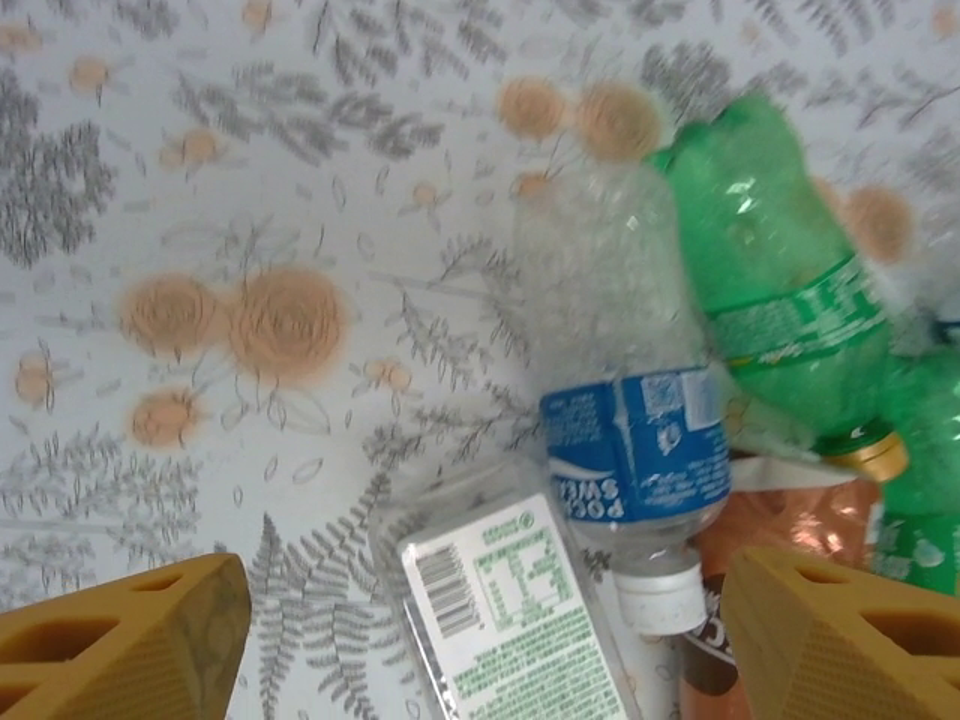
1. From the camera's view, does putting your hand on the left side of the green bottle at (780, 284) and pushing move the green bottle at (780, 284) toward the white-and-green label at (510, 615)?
No
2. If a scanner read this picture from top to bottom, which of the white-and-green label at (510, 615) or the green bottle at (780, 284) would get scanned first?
The green bottle
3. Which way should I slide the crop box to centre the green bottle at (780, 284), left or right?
Right
